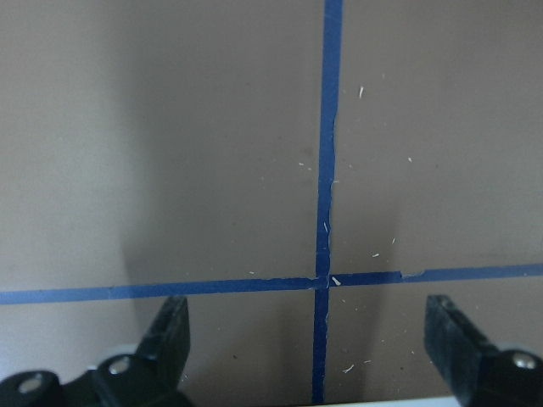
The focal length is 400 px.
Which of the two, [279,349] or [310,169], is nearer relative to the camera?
[310,169]

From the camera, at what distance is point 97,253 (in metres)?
0.252

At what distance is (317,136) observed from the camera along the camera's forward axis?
0.768ft

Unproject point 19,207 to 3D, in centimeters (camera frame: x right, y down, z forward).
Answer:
(-15.5, 0.3, 23.8)

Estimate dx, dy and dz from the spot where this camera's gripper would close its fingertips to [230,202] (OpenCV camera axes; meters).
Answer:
(-0.041, -0.039, 0.086)

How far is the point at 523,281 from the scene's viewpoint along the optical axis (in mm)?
282

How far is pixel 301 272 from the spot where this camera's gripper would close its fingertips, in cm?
10.8

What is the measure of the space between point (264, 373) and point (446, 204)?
17.8cm

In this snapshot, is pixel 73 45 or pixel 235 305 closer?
pixel 73 45

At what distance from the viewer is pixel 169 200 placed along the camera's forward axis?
242 mm

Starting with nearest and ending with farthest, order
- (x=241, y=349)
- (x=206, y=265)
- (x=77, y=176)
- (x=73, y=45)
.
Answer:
(x=73, y=45)
(x=77, y=176)
(x=206, y=265)
(x=241, y=349)

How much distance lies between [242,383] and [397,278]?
0.140 m

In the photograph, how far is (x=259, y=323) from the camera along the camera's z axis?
280mm

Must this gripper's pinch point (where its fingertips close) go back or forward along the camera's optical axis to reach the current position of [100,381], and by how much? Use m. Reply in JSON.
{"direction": "back", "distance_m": 0.067}

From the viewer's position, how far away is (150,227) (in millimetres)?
248

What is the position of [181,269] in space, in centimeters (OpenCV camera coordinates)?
(-6.3, 4.4, 26.0)

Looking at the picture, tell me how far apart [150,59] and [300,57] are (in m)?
0.081

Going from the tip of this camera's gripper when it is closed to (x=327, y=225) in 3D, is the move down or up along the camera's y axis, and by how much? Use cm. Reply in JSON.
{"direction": "up", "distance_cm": 2.4}

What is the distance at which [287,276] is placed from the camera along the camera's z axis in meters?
0.268

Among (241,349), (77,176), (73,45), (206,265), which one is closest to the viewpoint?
(73,45)

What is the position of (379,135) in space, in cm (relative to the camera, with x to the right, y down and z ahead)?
(6.0, -4.0, 23.6)

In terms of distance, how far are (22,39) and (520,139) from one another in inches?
11.36

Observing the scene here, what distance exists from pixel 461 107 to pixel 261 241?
14.6 centimetres

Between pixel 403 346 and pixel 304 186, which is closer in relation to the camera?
pixel 304 186

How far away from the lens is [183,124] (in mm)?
227

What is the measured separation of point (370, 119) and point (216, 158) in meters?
0.093

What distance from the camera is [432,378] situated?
1.015 ft
